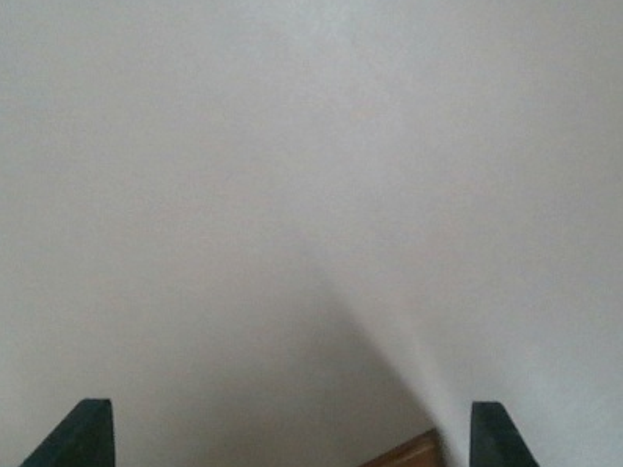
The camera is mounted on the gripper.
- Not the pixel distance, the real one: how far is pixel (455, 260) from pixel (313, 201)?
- 12.6 cm
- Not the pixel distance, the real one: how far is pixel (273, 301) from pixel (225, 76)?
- 19.2 cm
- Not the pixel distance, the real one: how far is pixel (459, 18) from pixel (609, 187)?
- 18.1 cm
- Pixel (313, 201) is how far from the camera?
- 50.1 cm
